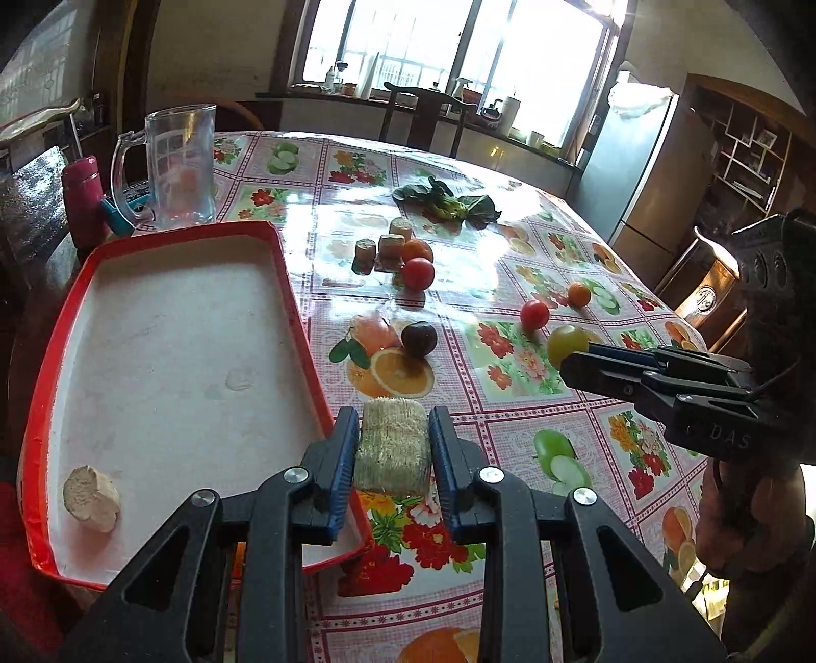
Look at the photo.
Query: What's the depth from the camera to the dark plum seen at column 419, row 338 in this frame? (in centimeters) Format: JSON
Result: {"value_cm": 23.6}
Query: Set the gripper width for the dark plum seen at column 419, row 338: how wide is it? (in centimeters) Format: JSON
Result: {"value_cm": 2.8}
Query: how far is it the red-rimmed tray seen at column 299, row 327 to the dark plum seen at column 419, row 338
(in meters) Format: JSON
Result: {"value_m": 0.089}
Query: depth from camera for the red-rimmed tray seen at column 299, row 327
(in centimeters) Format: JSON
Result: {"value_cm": 20.5}
